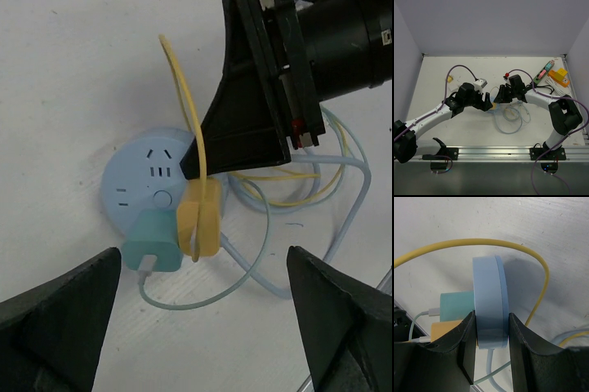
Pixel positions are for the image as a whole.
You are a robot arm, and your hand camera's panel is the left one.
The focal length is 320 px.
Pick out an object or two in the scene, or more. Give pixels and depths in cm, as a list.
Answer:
- round light-blue socket (148, 184): 24.5 cm
- teal plug (153, 240): 21.8 cm
- yellow plug (199, 225): 20.8 cm

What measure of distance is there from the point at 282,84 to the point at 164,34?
0.675 feet

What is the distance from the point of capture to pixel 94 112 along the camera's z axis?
0.300 meters

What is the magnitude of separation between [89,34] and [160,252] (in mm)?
224

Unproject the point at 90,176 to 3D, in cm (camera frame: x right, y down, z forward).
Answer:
(-9.3, -1.8, 29.0)

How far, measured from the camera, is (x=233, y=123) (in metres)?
0.203

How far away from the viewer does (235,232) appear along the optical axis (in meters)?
0.326

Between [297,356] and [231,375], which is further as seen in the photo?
[297,356]

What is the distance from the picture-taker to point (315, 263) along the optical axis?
11.3 centimetres

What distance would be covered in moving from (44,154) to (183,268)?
0.158 metres

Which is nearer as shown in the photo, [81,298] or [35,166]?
[81,298]

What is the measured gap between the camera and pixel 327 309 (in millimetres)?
91

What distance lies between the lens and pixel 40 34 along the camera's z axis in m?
0.295

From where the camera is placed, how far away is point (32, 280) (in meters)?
0.263

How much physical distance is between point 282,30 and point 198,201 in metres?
0.108

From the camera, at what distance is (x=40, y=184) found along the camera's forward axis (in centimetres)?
27.6

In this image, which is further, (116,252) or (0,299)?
(0,299)

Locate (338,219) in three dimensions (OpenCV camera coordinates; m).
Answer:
(0.173, 0.028, 0.373)
